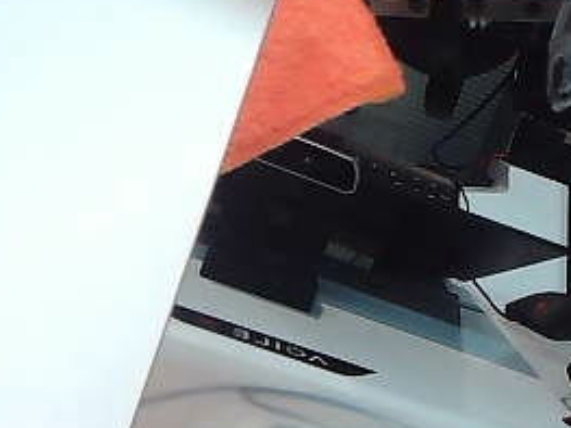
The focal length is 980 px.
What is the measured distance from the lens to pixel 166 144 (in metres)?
0.385

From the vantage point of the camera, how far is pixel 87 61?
40.5cm

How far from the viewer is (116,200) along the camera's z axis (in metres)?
0.360

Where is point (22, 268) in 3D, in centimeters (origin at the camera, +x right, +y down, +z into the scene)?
(-8.4, 1.7, 33.2)

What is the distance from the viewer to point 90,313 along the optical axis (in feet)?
1.070

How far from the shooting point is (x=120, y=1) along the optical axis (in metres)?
0.435

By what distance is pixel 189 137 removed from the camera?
39.1 centimetres

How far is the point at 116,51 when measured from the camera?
0.413m

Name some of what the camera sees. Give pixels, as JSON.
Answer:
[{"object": "mirror", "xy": [565, 344]}]

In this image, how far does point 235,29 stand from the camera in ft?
1.455

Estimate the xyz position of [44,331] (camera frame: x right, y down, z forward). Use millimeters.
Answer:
(-74, 36, 318)
